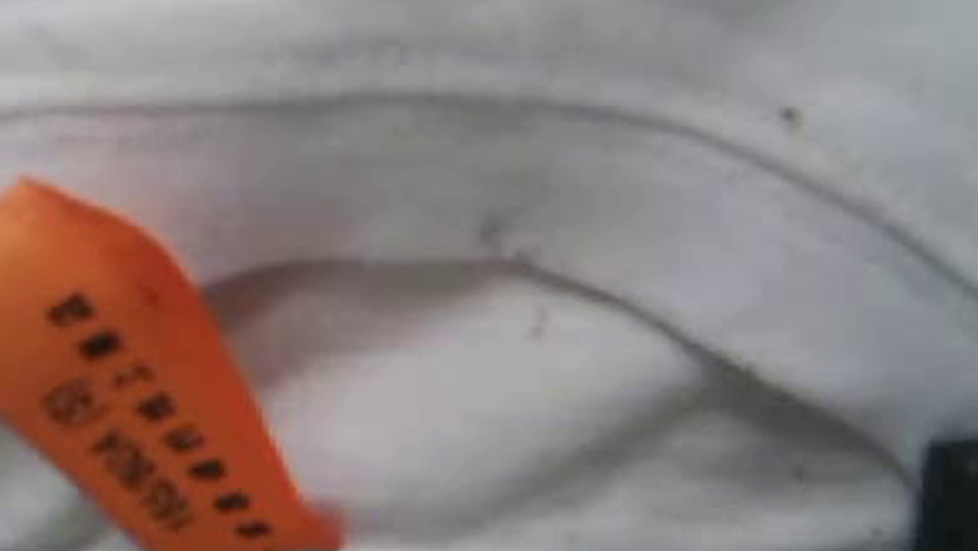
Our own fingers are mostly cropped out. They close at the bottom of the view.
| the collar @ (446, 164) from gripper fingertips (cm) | 3.9 |
